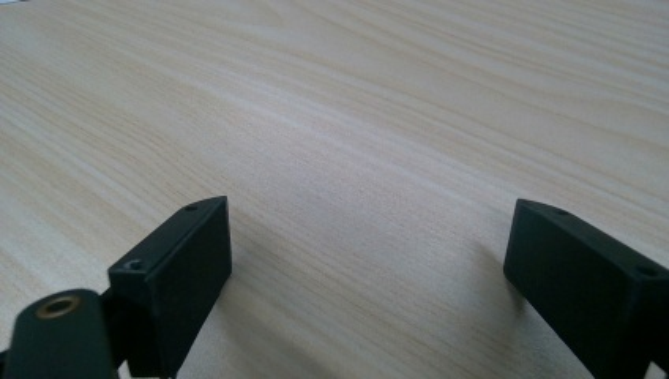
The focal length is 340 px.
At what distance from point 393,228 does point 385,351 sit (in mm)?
37

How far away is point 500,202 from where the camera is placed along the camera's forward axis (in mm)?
116

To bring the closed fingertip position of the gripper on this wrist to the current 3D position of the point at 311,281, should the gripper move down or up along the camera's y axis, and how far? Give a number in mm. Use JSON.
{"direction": "down", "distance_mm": 21}

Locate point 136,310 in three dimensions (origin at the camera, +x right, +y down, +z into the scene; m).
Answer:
(-0.034, 0.021, 0.058)

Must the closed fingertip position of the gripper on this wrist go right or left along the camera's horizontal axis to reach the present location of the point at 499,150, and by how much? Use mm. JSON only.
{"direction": "right", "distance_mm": 52}

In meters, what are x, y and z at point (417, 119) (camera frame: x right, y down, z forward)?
(0.032, -0.027, 0.132)

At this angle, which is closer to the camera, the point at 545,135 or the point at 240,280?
the point at 240,280

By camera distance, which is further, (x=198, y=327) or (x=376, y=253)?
(x=376, y=253)

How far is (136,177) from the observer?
0.389 ft

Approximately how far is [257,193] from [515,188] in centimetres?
8.9

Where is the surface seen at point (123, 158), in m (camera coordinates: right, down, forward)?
(-0.075, -0.011, 0.122)

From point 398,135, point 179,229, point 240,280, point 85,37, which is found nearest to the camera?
point 179,229

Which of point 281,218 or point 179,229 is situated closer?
point 179,229

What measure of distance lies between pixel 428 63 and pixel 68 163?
144 millimetres

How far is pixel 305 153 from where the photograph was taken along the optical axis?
124mm

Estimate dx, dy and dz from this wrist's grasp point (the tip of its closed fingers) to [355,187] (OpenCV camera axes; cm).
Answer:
(-0.1, -0.7, 0.6)

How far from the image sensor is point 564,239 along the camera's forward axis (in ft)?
0.228

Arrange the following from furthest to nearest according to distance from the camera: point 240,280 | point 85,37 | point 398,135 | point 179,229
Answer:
point 85,37, point 398,135, point 240,280, point 179,229

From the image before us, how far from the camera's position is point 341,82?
140mm

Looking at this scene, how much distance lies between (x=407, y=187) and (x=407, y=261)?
26 millimetres

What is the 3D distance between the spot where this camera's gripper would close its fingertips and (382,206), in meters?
0.008

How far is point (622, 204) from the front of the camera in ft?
0.381

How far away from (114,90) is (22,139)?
0.036 meters

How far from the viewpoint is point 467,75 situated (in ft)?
0.469

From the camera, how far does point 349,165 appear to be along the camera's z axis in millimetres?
122

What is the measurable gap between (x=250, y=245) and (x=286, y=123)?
49mm

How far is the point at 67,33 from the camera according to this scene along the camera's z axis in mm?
153
